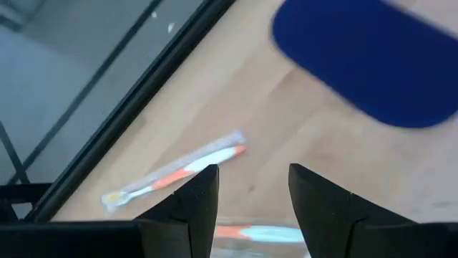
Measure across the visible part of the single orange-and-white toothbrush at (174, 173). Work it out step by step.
True span: about 2.1 cm
Endpoints: (170, 163), (177, 180)
Apparent span = sqrt((177 - 170)^2 + (180 - 163)^2) = 18 px
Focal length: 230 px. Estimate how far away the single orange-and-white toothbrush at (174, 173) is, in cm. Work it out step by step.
Depth = focal length * true span / apparent span = 230 * 2.1 / 18 = 26.8 cm
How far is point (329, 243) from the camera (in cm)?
7.1
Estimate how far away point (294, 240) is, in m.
0.213
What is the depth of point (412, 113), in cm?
19.6
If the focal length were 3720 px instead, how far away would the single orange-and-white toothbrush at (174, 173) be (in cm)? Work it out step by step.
Depth = focal length * true span / apparent span = 3720 * 2.1 / 18 = 434.0 cm
